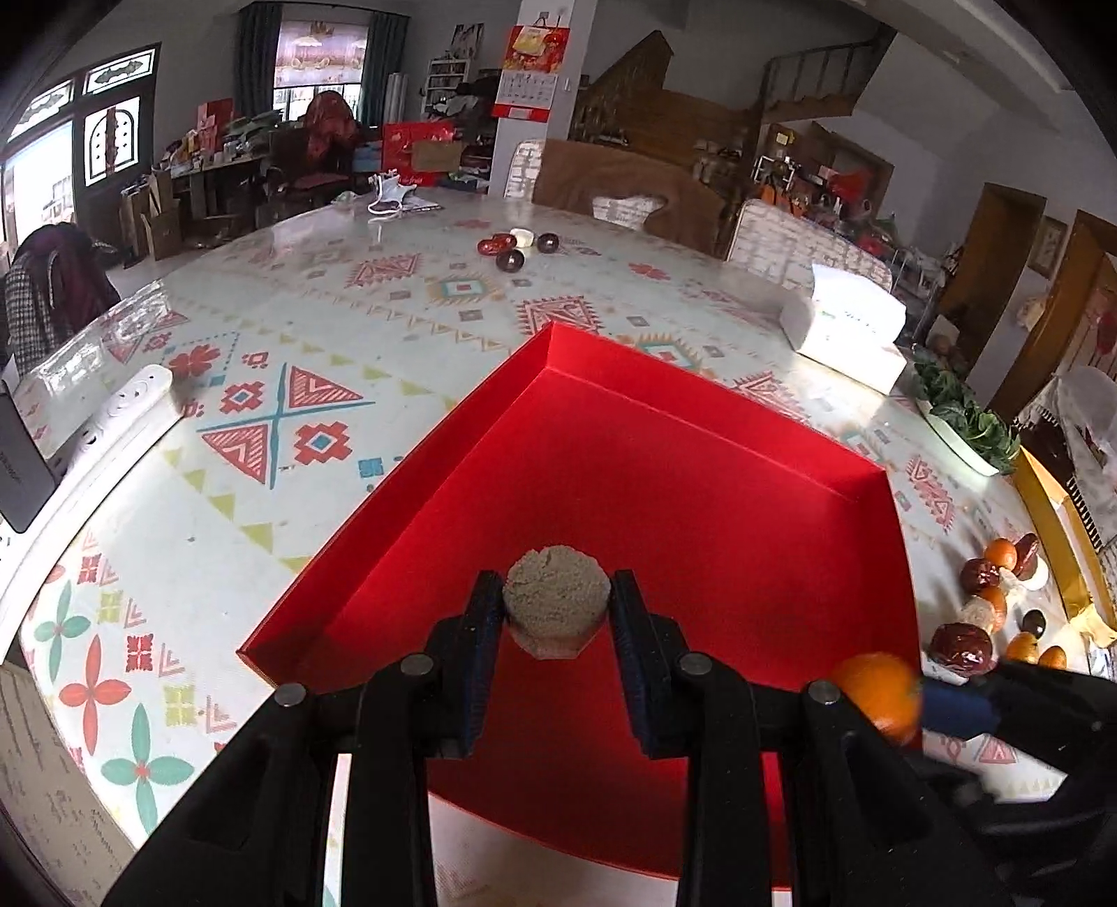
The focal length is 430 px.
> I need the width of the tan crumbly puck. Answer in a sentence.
Side to side, the width of the tan crumbly puck is about 0.026 metres.
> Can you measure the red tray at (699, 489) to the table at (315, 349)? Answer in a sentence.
The red tray and the table are 0.259 metres apart.
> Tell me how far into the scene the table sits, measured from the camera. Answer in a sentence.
The camera depth at the table is 0.252 metres.
